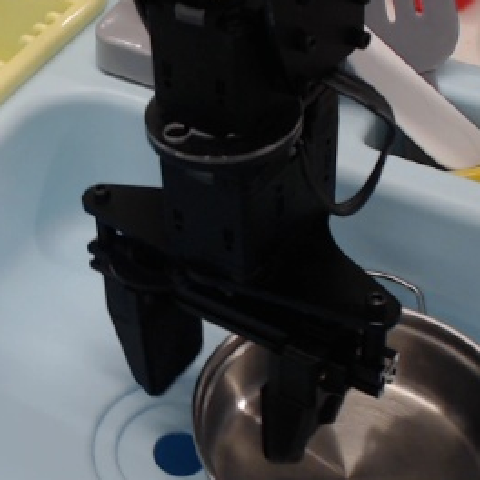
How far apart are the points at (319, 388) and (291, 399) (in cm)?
0.9
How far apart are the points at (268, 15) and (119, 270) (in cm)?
10.8
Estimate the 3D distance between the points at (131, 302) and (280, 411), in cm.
5.4
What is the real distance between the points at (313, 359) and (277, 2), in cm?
10.0
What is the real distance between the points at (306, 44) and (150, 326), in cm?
11.3
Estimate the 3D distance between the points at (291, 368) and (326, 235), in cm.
3.9
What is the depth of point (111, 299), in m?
0.337
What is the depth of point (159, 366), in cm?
35.2
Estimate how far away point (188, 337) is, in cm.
36.1
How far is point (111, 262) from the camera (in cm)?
33.2
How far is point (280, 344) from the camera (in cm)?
30.3
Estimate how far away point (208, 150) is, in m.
0.268
